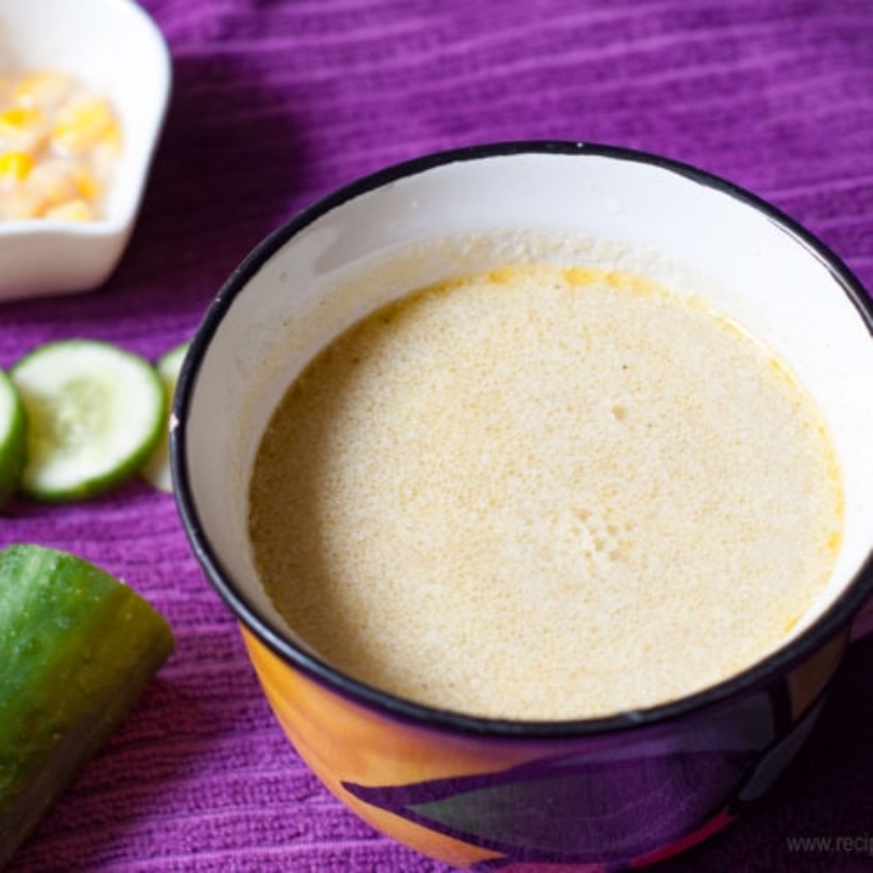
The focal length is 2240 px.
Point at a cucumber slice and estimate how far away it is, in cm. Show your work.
Location: (86, 418)
Endpoints: (61, 501), (107, 343)
Size in the image = √((107 − 61)² + (501 − 343)²) = 165 px
True size ≈ 3.8 cm
Depth = focal length × true size / size in the image = 2240 × 3.8 / 165 = 51.6 cm
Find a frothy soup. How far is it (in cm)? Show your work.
Location: (543, 496)
Endpoints: (250, 501), (837, 491)
Size in the image = √((837 − 250)² + (501 − 491)²) = 587 px
True size ≈ 11.2 cm
Depth = focal length × true size / size in the image = 2240 × 11.2 / 587 = 42.7 cm
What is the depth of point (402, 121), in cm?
56.9
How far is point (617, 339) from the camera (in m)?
0.45
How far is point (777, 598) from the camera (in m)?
0.41
